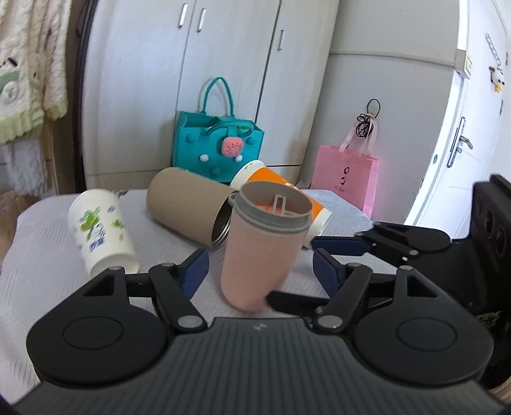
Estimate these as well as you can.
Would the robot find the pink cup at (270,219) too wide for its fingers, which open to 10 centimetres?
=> nope
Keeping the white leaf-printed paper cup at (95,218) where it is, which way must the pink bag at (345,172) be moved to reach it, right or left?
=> left
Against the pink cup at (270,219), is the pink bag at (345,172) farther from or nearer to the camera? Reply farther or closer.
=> farther
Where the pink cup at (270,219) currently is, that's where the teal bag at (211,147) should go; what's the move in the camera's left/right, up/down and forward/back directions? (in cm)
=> right 15.5, then down 17.2, then back 57.2
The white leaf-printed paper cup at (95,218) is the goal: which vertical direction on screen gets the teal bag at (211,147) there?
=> down
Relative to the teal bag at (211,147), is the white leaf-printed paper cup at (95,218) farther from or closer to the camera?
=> closer
